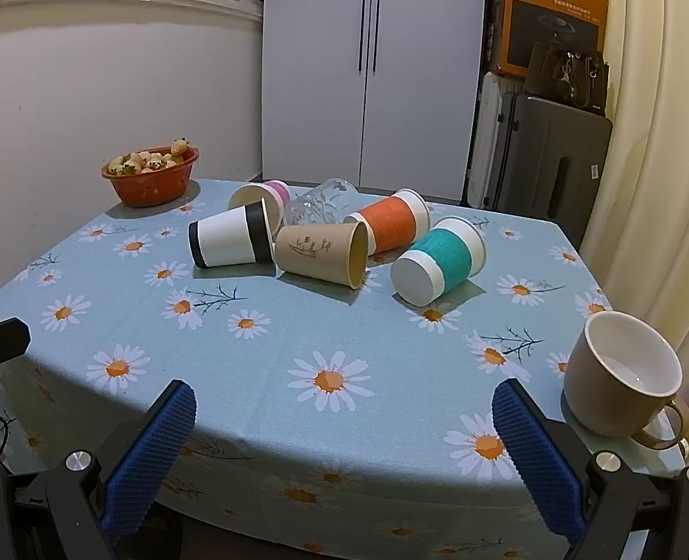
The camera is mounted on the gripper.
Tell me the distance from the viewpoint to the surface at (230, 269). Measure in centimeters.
41.6 centimeters
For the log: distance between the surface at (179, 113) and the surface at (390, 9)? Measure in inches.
39.6 inches
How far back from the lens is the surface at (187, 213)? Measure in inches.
21.7 inches
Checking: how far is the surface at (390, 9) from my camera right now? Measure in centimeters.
130.0 centimeters
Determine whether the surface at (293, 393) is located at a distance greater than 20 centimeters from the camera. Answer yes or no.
Yes
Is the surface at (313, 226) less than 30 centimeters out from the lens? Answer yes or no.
No
